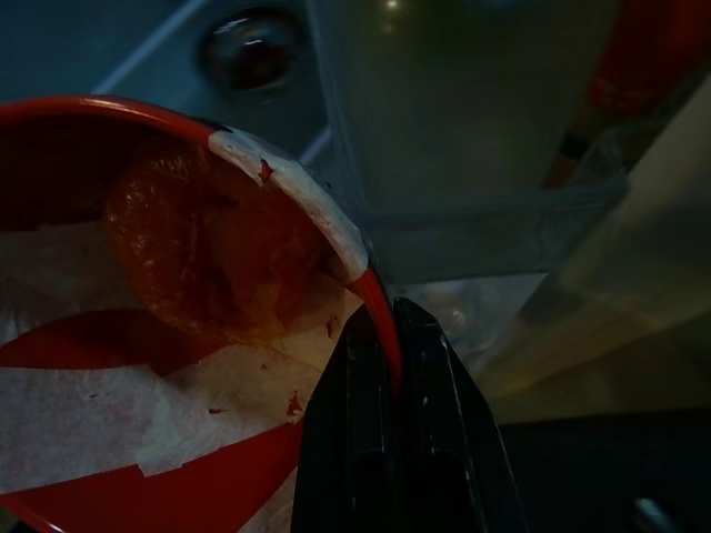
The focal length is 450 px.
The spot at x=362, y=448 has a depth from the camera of 67 millimetres.
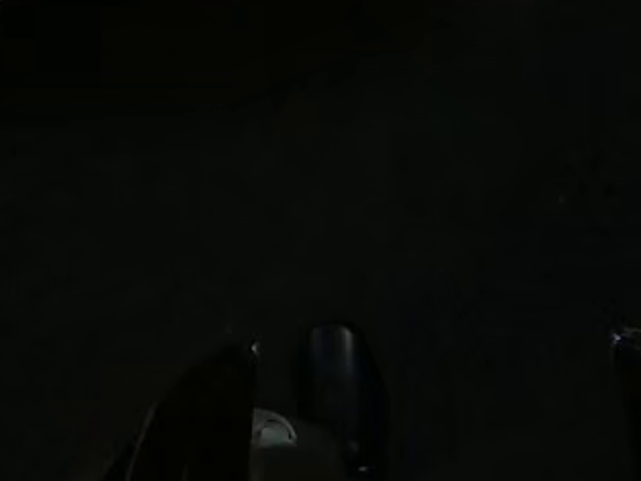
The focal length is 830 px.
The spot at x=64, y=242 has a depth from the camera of 729 millimetres.
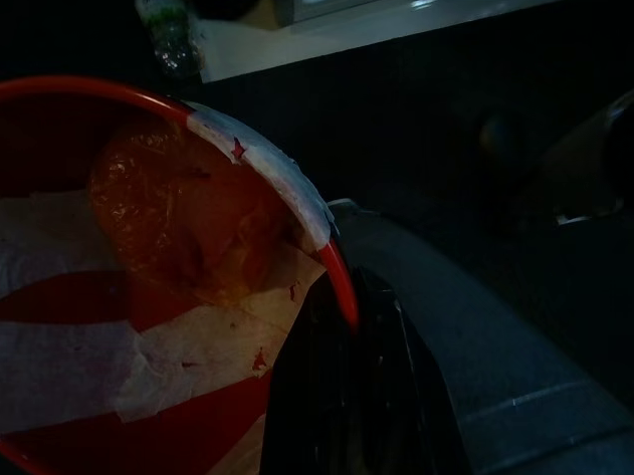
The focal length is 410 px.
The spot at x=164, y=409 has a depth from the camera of 142 millimetres.
